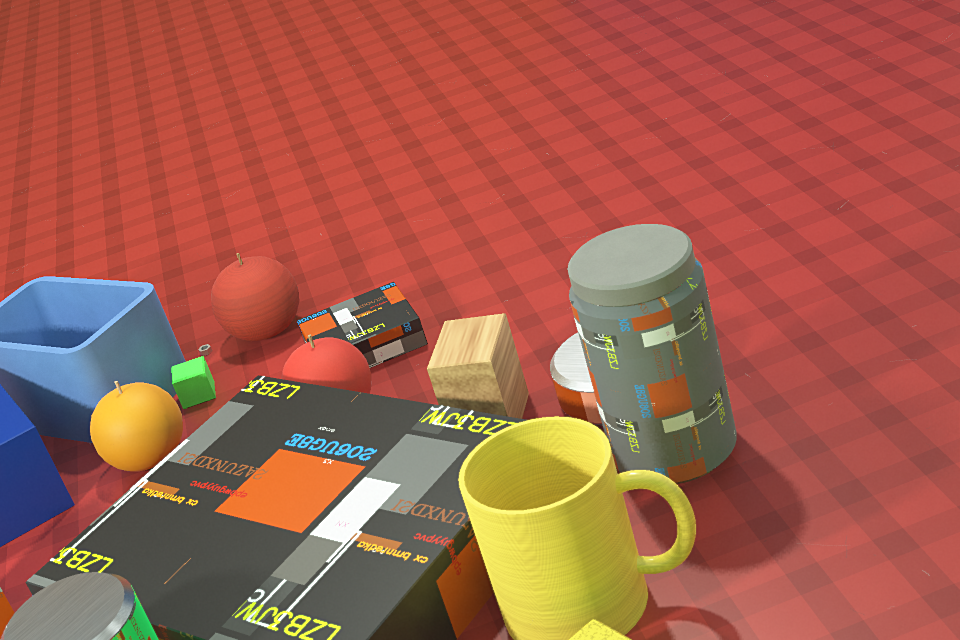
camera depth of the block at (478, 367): 37.1 inches.
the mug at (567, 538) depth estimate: 29.3 inches.
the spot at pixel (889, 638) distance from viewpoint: 29.0 inches.
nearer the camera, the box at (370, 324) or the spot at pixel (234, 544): The spot at pixel (234, 544).
